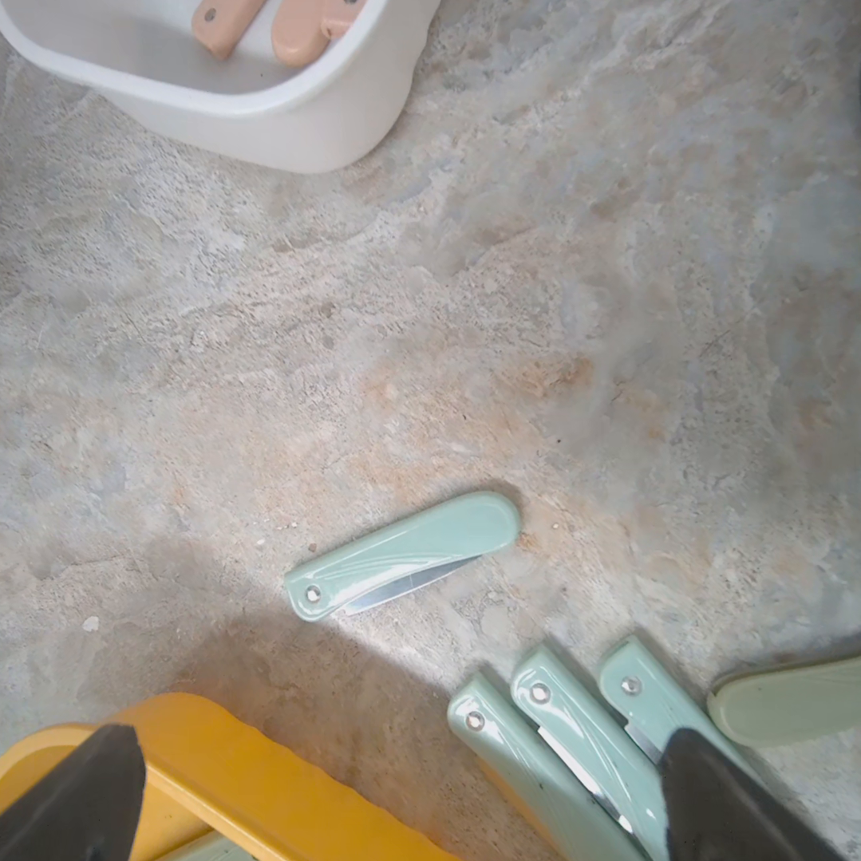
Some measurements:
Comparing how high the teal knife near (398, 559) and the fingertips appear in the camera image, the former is higher.
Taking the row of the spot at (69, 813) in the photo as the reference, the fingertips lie above it.
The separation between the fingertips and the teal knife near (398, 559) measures 4.7 inches.
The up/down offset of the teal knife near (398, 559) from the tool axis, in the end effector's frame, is 1.9 inches down.
